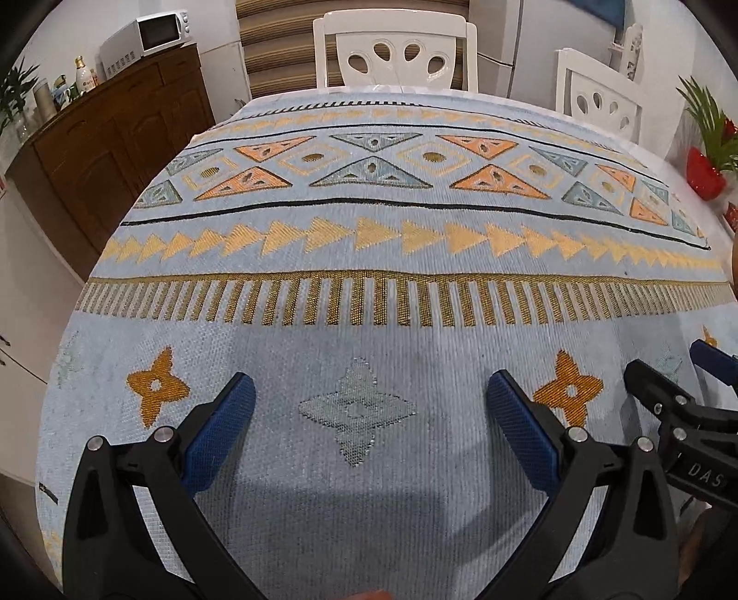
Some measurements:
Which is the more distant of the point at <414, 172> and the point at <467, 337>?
That's the point at <414, 172>.
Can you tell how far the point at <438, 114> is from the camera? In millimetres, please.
Somewhere near 261 millimetres.
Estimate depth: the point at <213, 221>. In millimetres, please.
The point at <213, 221> sits about 173 millimetres away.
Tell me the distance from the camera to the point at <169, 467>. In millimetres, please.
Approximately 49 millimetres.
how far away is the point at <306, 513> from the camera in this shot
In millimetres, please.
81 millimetres.
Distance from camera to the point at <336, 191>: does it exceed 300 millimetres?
No.
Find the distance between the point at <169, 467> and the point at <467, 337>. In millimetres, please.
Somewhere around 123 millimetres.
